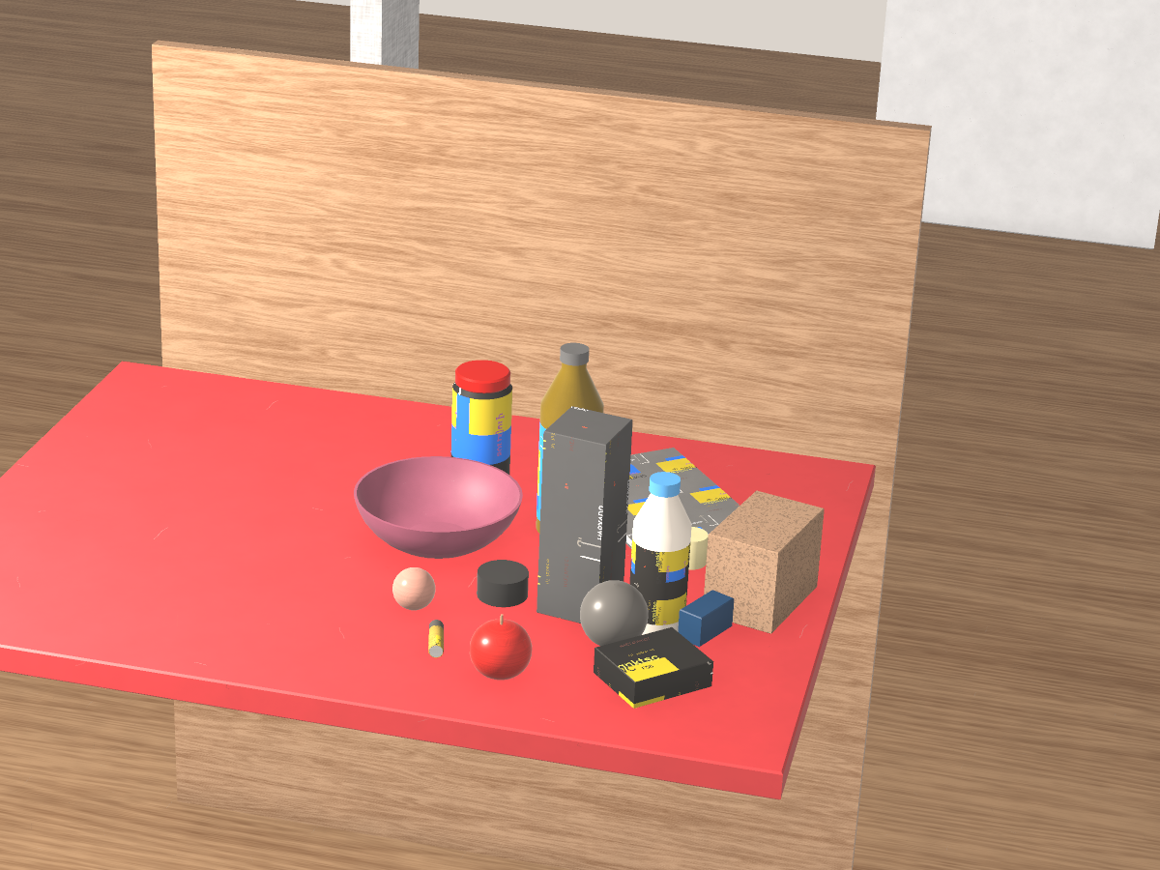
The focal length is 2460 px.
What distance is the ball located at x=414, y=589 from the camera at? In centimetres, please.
Close to 243 centimeters.
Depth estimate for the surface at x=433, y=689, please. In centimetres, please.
232 centimeters or so.
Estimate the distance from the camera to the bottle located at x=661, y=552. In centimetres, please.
It's about 238 centimeters away.
